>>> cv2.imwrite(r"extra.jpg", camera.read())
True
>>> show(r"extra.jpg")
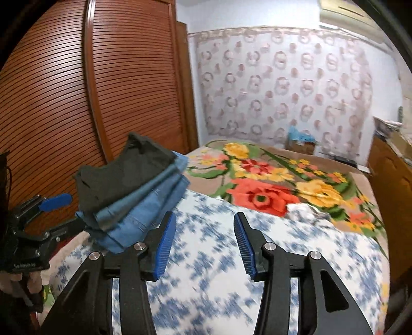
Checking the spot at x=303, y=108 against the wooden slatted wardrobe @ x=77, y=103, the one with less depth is the wooden slatted wardrobe @ x=77, y=103.
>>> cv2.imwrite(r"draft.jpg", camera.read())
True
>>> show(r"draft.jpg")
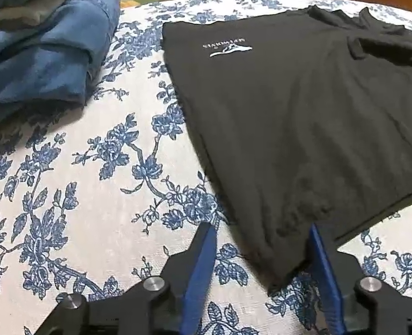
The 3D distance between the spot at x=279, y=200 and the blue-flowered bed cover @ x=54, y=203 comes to thirteen centimetres.
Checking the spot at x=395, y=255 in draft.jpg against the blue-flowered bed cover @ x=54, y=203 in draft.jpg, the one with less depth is the spot at x=395, y=255 in draft.jpg.
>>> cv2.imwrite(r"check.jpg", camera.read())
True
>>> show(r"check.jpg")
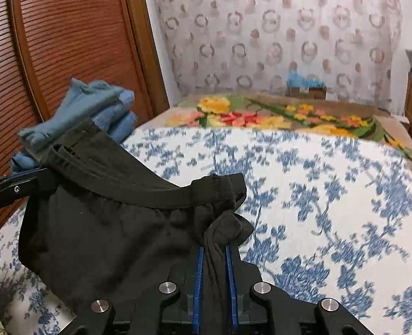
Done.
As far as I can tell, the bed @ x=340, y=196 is twenty-three centimetres from the camera.
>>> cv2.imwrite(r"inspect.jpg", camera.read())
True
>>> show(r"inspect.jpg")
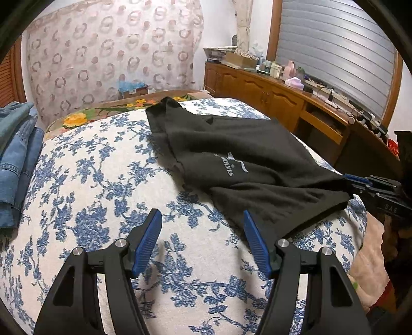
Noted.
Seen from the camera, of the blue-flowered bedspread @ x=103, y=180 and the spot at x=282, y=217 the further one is the blue-flowered bedspread @ x=103, y=180.
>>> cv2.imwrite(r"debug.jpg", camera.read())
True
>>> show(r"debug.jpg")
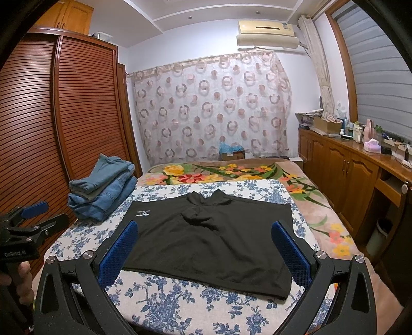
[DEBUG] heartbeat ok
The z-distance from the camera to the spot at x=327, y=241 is forty-seven centimetres.
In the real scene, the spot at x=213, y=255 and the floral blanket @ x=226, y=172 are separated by one hundred eleven centimetres, point to point.
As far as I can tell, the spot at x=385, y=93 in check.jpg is one hundred forty-two centimetres from the camera.
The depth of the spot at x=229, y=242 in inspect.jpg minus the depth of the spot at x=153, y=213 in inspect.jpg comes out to four centimetres.
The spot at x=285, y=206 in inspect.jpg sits sixteen centimetres from the camera.
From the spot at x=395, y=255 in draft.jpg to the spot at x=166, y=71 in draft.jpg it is twenty-two centimetres.
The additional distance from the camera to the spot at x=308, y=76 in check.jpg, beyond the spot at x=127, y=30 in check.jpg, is sixty-one centimetres.
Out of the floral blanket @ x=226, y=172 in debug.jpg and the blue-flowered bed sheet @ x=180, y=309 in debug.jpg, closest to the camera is the blue-flowered bed sheet.
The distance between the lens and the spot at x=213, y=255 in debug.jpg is twenty-four centimetres.
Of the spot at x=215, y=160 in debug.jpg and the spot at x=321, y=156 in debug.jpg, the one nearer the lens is the spot at x=321, y=156 in debug.jpg.
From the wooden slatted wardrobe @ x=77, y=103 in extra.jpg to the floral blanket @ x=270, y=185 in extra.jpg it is one hundred fifteen centimetres.
